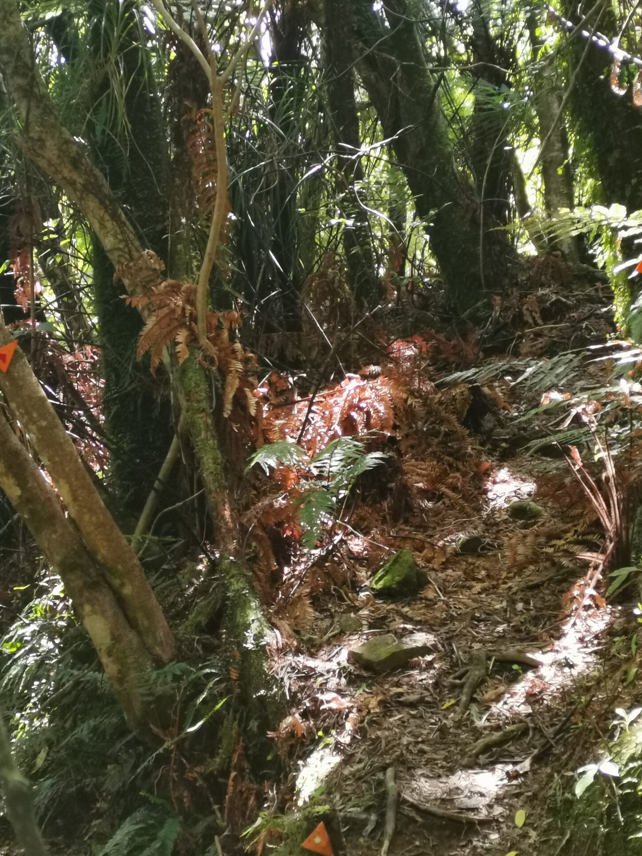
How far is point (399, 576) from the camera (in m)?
4.699
